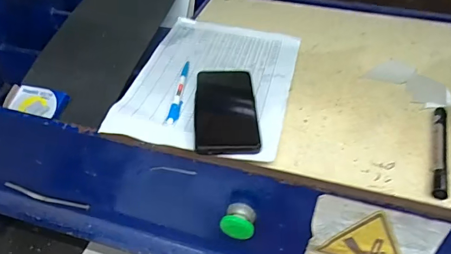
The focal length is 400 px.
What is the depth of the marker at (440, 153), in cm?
45.1
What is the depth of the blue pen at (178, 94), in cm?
53.7
